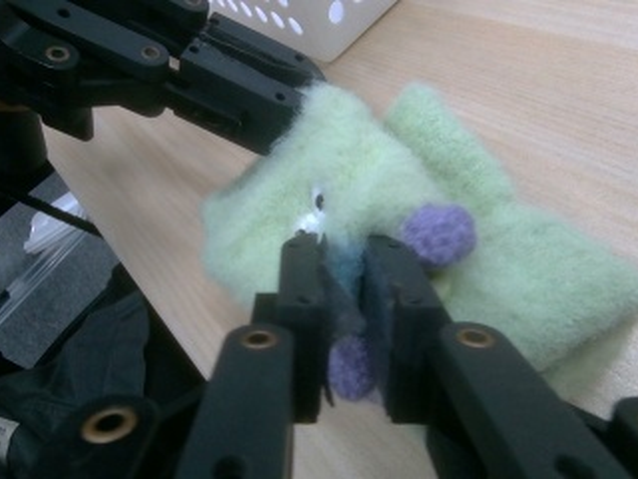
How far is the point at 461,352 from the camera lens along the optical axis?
0.066 metres

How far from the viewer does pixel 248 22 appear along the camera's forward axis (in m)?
0.241

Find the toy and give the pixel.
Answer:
(477, 260)

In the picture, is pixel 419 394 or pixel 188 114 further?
pixel 188 114

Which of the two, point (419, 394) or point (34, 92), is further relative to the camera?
point (34, 92)

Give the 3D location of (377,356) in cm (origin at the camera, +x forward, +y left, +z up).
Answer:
(8.3, -1.1, -2.2)

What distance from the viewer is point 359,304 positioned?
3.75 inches

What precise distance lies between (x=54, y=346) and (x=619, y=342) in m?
0.484

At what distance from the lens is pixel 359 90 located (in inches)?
7.87

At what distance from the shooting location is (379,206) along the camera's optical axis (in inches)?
3.71

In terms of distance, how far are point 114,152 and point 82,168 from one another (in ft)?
0.077

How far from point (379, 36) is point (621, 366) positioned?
170 millimetres

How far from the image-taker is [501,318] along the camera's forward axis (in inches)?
3.58

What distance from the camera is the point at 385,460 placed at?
126mm

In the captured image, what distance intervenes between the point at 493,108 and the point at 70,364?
0.310 metres

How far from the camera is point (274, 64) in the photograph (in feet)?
0.453

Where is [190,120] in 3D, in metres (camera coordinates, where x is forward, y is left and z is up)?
(0.128, 0.039, 0.036)

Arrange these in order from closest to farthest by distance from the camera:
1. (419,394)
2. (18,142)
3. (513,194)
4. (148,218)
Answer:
(419,394)
(513,194)
(18,142)
(148,218)
